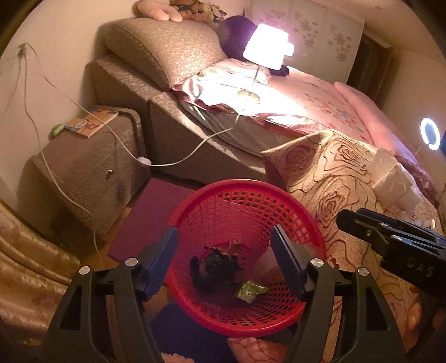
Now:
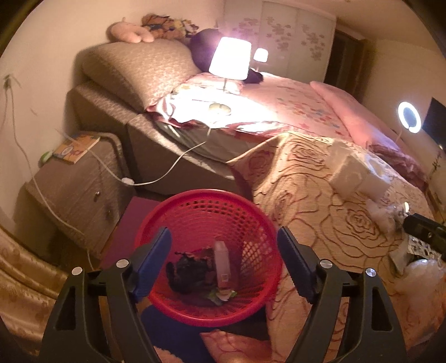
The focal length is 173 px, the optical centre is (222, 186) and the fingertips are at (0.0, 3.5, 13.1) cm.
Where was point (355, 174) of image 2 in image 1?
[401, 186]
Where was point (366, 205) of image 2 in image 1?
[401, 216]
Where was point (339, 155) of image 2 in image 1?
[383, 163]
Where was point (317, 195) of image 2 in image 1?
[365, 201]
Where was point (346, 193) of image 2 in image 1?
[388, 203]
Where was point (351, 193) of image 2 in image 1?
[392, 203]
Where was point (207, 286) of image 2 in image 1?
[235, 286]
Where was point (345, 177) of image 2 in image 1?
[390, 187]
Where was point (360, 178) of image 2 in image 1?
[405, 190]
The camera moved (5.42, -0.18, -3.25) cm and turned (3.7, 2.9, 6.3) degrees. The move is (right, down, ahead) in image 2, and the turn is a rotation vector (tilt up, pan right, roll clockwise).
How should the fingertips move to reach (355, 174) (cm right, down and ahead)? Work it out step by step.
Match in image 1: (401, 186)
Lens distortion: too large to triangulate
Depth ≈ 18.5 cm
Right of the camera ≈ 18.2 cm
Down from the camera ≈ -1.5 cm
From the fingertips = (right, down, depth) − fingertips = (18.2, -1.5, 18.5) − (0.0, 3.5, 13.1) = (18.2, -5.0, 5.4) cm
Would the fingertips close on that exact spot? no
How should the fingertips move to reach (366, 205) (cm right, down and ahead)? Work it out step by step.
Match in image 1: (401, 216)
Lens distortion: too large to triangulate
Depth ≈ 20.3 cm
Right of the camera ≈ 22.9 cm
Down from the camera ≈ 3.0 cm
From the fingertips = (right, down, depth) − fingertips = (22.9, 3.0, 20.3) − (0.0, 3.5, 13.1) = (22.9, -0.5, 7.2) cm
Would the fingertips close on that exact spot? no
